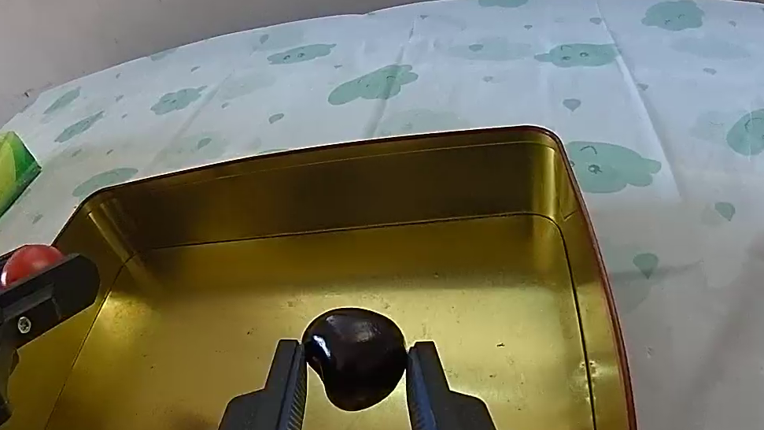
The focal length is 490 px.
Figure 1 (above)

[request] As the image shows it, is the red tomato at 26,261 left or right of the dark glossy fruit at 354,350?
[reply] left
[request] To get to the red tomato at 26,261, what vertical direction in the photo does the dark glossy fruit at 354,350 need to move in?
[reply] up
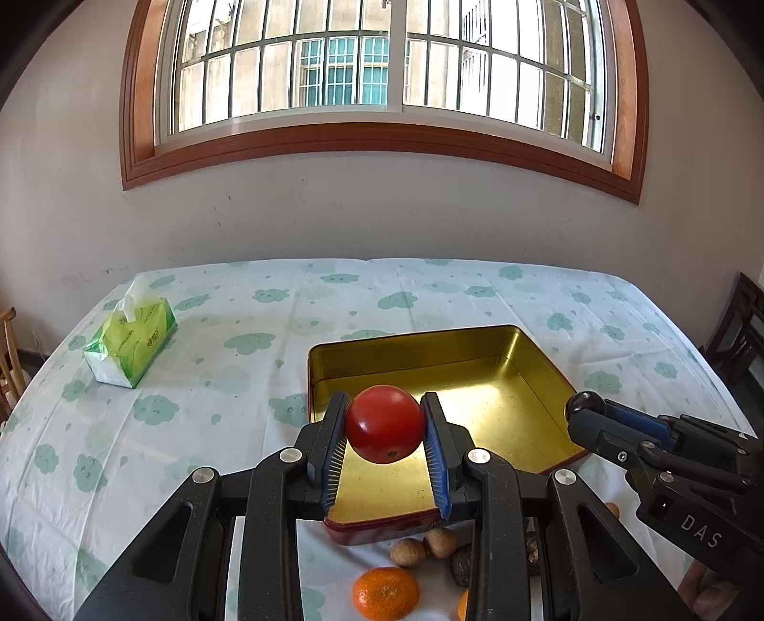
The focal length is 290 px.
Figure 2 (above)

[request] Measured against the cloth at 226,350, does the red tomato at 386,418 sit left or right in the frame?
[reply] right
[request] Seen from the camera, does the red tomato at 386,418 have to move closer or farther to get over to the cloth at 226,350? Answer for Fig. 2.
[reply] farther
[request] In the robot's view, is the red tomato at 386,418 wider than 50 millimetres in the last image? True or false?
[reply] false
